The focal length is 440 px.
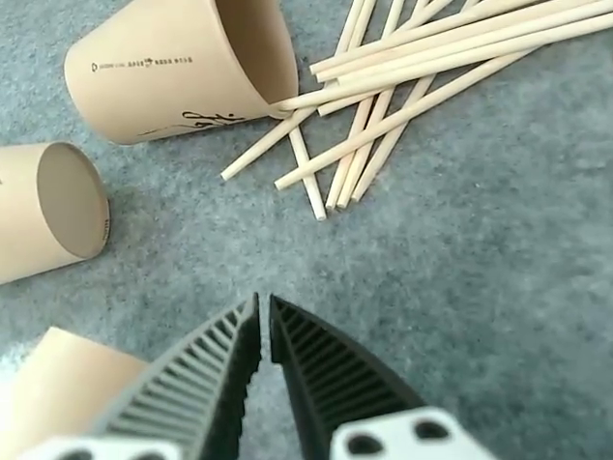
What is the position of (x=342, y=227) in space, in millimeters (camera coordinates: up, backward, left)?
(1, -157, -13)

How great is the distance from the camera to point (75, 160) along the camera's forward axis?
0.16 meters

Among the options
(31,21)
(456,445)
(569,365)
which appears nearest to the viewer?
(456,445)

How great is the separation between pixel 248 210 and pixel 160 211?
3.8cm

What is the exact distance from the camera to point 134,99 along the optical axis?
159 millimetres

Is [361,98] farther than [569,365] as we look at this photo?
Yes

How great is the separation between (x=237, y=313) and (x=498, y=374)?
80 mm

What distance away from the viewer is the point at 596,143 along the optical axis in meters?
0.15

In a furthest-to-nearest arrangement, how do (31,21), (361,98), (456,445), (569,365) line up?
1. (31,21)
2. (361,98)
3. (569,365)
4. (456,445)

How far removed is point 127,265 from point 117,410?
0.326ft

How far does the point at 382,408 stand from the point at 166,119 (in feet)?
0.43

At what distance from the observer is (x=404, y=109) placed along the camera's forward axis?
161 mm

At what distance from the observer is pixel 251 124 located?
0.596ft

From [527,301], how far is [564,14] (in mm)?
102

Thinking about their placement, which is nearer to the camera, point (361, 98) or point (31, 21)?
point (361, 98)

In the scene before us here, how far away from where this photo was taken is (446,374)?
13.6 centimetres

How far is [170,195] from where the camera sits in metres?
0.18

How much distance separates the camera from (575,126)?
15.1 centimetres

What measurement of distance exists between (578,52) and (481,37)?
0.115 ft

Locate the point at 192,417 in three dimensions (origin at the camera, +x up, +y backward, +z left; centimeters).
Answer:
(-3.4, -8.0, 2.1)

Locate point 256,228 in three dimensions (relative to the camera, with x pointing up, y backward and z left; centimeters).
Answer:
(0.1, -16.5, 1.9)

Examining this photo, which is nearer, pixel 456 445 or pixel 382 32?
pixel 456 445

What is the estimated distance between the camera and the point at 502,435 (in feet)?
0.42
